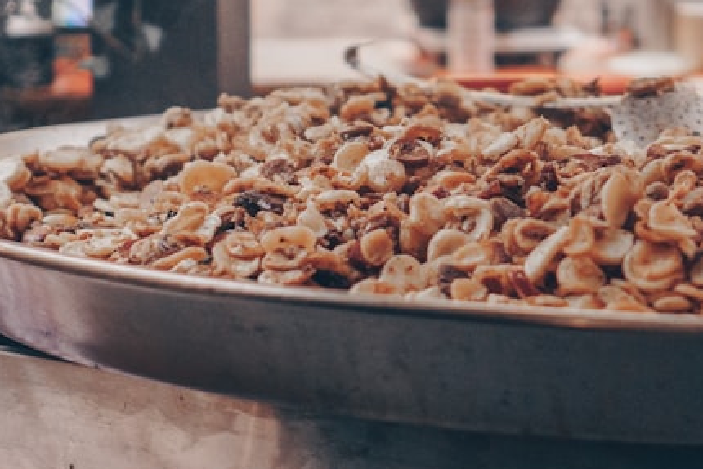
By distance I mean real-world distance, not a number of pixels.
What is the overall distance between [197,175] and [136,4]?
1171 millimetres

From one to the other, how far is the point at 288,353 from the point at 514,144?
0.33 meters

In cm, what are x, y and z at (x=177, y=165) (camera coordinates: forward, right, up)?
(128, -14, 5)

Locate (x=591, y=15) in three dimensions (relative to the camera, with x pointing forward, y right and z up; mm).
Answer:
(9211, 1378, 1262)

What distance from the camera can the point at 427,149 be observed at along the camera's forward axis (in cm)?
110

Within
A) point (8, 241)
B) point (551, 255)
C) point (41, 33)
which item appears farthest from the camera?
point (41, 33)

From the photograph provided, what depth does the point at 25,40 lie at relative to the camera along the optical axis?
2.35 meters

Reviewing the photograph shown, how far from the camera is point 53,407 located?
3.65 feet

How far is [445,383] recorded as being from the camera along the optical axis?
0.80 metres

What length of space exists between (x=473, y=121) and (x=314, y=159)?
19cm

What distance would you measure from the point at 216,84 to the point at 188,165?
3.77 feet

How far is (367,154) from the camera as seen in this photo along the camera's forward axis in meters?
1.16

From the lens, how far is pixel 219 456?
3.46ft

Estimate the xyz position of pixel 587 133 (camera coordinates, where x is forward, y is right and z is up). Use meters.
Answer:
(1.38, 0.20, 0.09)

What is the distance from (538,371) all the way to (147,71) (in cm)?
161

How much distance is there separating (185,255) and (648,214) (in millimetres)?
284

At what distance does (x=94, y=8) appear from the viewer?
7.55 feet

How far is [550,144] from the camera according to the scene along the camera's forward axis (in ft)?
3.72

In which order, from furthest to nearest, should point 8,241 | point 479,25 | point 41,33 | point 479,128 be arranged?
point 479,25, point 41,33, point 479,128, point 8,241

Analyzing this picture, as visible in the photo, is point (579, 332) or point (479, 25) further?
point (479, 25)

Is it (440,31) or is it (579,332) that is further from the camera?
(440,31)

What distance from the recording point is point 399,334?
798 mm

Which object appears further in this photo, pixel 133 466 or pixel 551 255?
pixel 133 466
